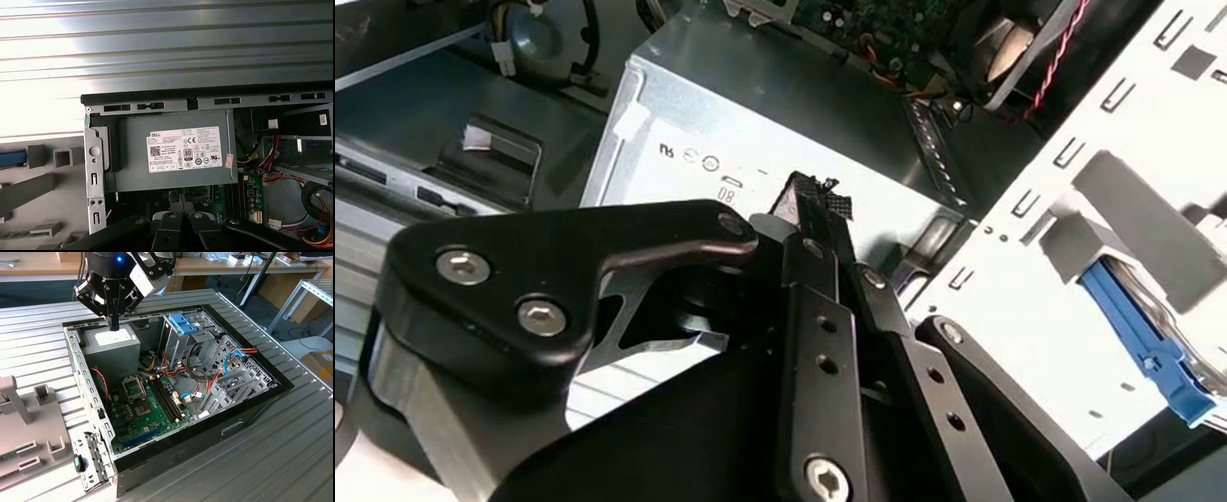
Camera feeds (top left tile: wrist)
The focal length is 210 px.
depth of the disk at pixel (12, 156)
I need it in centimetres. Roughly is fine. 30 centimetres
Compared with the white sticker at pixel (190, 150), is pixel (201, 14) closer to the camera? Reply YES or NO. NO
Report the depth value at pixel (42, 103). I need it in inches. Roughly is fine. 15 inches
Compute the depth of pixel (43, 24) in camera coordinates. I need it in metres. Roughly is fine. 0.37 metres
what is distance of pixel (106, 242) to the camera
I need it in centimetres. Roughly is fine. 9 centimetres
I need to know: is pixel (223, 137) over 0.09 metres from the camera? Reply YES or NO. YES
